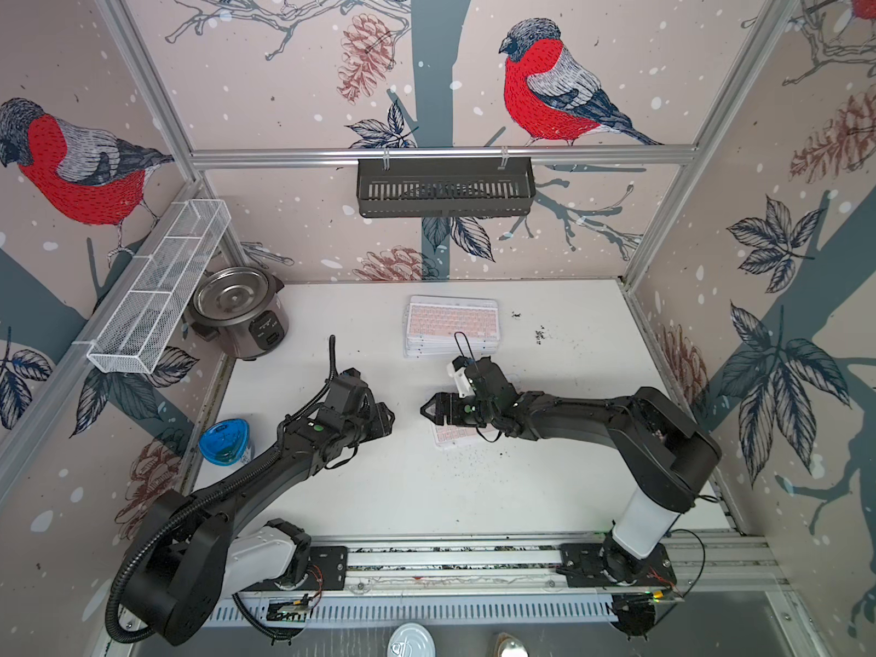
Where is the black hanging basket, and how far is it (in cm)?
(386, 188), 95.7 cm
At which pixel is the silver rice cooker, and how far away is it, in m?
(239, 307), 1.006 m
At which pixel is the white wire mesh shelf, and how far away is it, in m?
(151, 299), 0.773 m
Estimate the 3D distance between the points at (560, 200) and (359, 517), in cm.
92.3
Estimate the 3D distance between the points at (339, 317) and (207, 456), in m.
0.483
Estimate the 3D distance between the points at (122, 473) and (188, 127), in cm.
74.9
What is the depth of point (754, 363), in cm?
77.6
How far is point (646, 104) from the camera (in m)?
0.886
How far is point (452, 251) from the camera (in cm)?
120.7
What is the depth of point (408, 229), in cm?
114.7
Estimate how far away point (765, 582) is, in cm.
73.5
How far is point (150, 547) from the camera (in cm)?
39.2
